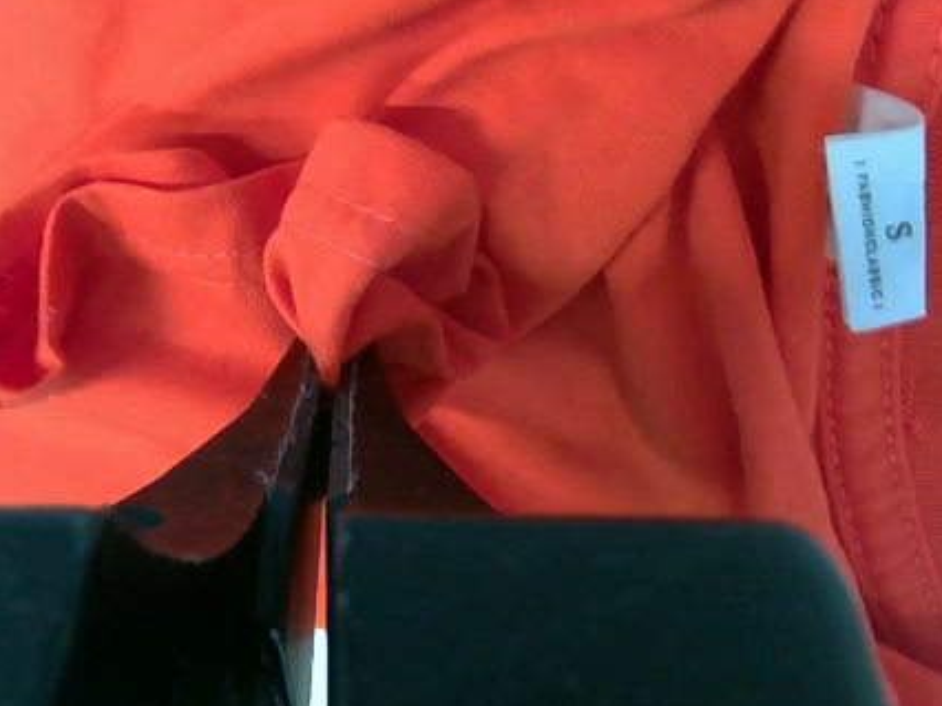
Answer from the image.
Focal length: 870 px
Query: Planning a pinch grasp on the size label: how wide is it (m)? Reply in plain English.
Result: That'd be about 0.012 m.
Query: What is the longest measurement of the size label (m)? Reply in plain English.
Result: 0.032 m or so.
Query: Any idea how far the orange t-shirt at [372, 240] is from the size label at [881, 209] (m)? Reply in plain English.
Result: The distance is about 0.066 m.
